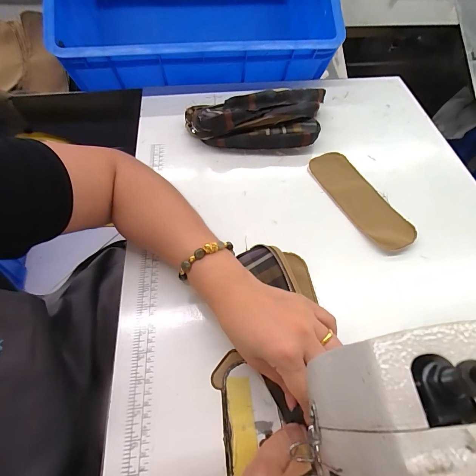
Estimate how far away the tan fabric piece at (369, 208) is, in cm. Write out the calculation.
Endpoints: (315, 156), (405, 247)
Actual size ≈ 19.4 cm
Size in pixels = √((405 − 315)² + (247 − 156)²) = 128 px
Focal length ≈ 280 px
Depth = focal length × actual size / size in pixels = 280 × 19.4 / 128 = 42.4 cm
